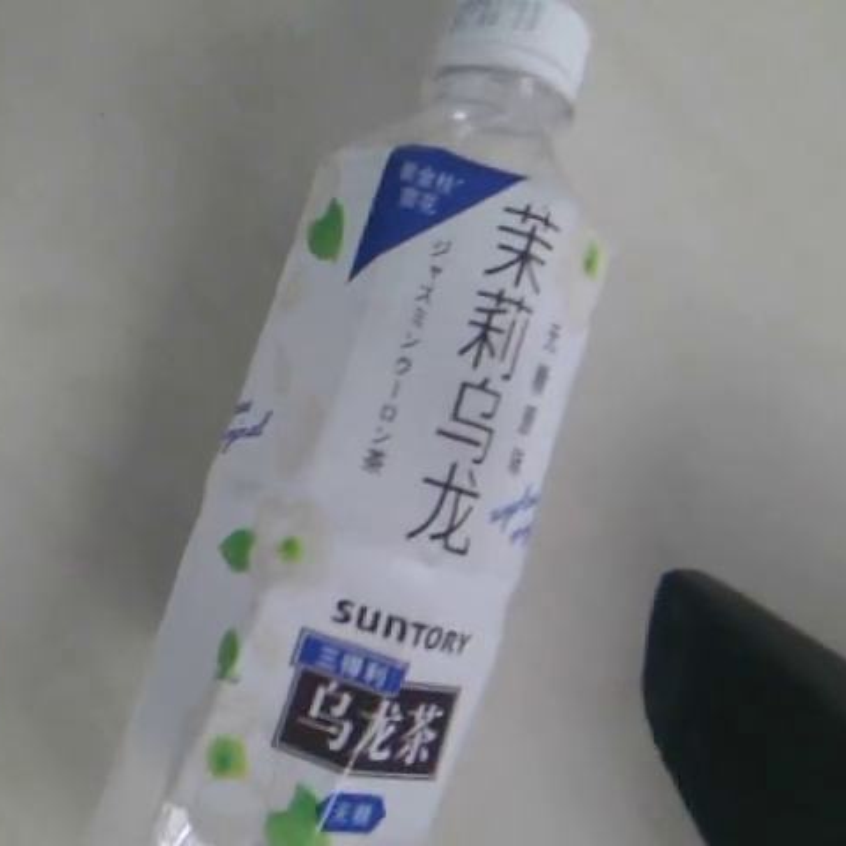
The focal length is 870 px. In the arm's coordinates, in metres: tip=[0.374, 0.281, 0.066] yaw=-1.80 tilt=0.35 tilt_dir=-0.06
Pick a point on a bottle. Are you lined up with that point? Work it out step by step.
Bottle: at (333, 626)
Going straight down, the gripper lands at: (329, 582)
Offset right in the picture ≈ 0.001 m
Offset up in the picture ≈ -0.008 m
Picture right, in the arm's axes = (cos(yaw), sin(yaw)) = (cos(-1.80), sin(-1.80)) = (-0.227, -0.974)
Picture up, in the arm's axes = (-sin(yaw), cos(yaw)) = (0.974, -0.227)
Move = offset right × picture right + offset up × picture up = 0.001 × (-0.227, -0.974) + (-0.008) × (0.974, -0.227) = (-0.008, 0.001) m
Goal = tip + move = (0.374, 0.281) + (-0.008, 0.001) = (0.366, 0.282) m
Distance to move = √((-0.008)² + 0.001²) = 0.008 m
Lined up (within 0.02 m)? 0.008 < 0.02, so yes
